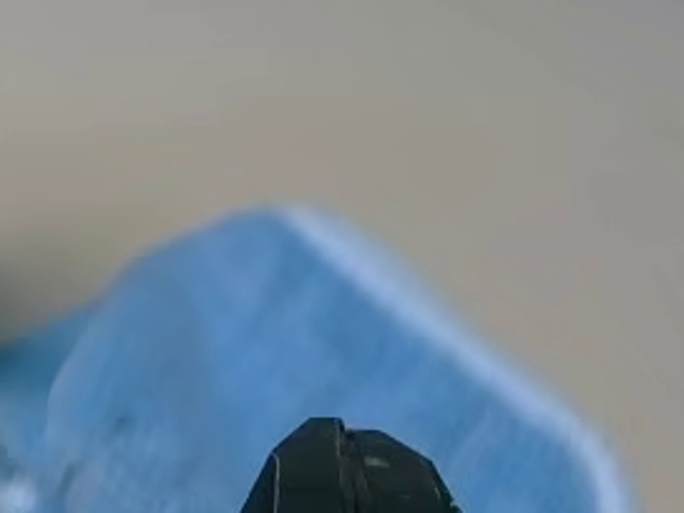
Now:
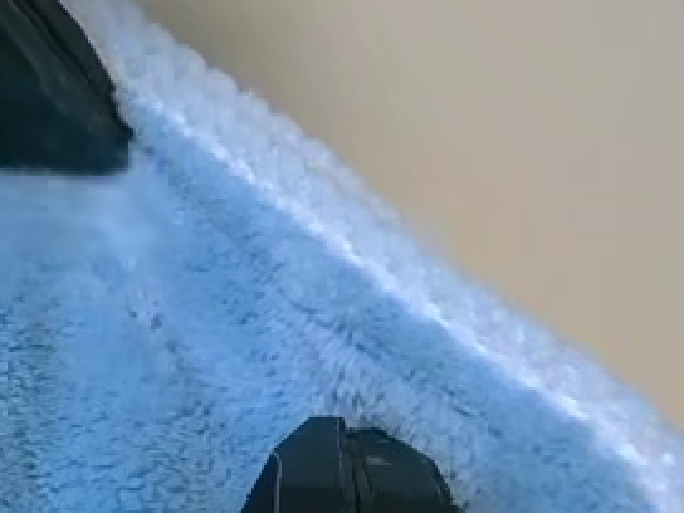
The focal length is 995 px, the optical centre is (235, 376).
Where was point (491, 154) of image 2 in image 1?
[588, 392]
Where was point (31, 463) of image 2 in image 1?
hidden
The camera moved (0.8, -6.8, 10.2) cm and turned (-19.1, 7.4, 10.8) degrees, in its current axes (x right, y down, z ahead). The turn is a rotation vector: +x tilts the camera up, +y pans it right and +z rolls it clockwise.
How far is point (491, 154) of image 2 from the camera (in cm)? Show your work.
Match in image 1: (588, 392)
Lens distortion: small
With the camera's turn undone = (588, 392) rotated by (19.1, -7.4, -10.8) degrees = (430, -1)
Disparity in y = -1 − 154 = -155 px
Pixels from centre = -1 − 376 = -377 px
Depth = (focal length × move down − pixels from centre × move ahead) / disparity = (995 × (-6.8) − (-377) × 10.2) / (-155) = (-6766 − (-3845.4)) / (-155) = -2920.6 / (-155) = 18.8 cm
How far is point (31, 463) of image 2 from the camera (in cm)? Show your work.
Match in image 1: hidden, so can't triangulate
Estimated depth ≈ 12.9 cm
